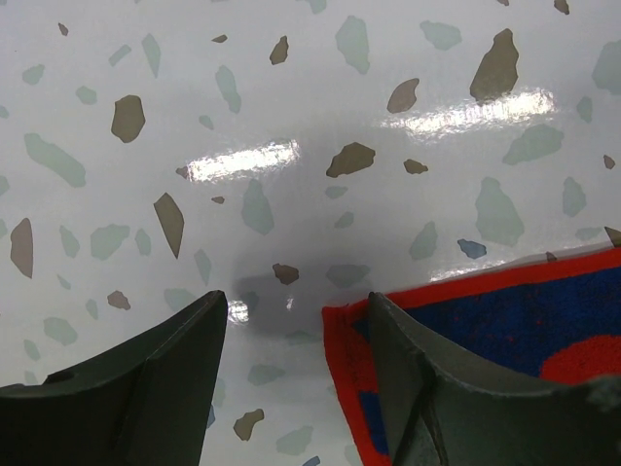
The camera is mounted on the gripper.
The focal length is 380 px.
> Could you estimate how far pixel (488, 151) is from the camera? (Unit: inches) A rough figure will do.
5
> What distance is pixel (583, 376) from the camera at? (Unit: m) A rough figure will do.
0.14
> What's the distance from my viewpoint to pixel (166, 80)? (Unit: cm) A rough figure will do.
15
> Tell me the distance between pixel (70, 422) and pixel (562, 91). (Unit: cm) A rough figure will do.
16
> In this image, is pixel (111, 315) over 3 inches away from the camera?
Yes
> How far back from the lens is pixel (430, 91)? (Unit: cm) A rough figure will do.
13
